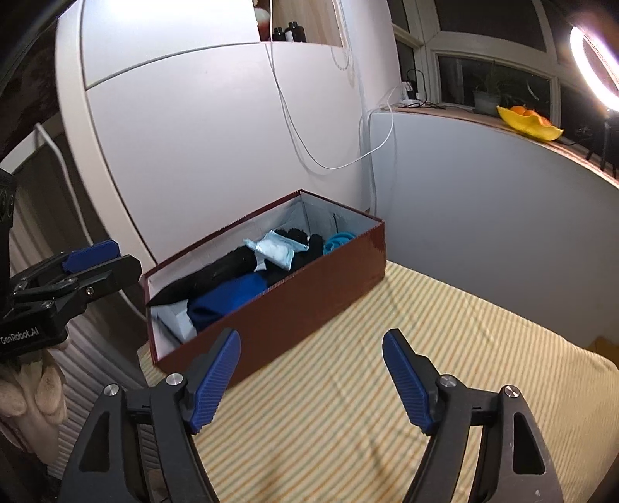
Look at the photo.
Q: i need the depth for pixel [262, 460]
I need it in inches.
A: 7.2
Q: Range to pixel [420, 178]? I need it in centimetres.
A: 57.8
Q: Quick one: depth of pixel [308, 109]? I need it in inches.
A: 16.8
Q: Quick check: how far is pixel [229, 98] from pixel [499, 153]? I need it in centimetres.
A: 57.4
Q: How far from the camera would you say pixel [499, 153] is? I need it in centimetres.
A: 37.8
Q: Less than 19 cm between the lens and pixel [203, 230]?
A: no
